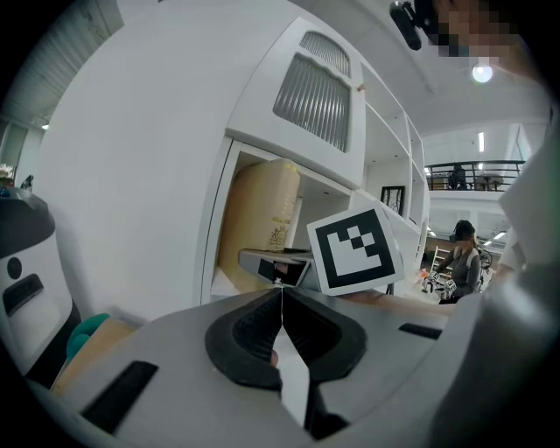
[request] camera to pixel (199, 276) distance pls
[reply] About 18.5 cm.
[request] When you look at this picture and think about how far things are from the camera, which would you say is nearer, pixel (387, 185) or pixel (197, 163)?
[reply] Pixel (197, 163), by the look of it.
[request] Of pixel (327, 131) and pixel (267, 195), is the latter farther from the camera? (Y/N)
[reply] N
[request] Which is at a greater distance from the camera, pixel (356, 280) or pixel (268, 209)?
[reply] Farther: pixel (268, 209)
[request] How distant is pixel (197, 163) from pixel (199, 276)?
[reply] Best guess: 19.3 cm.
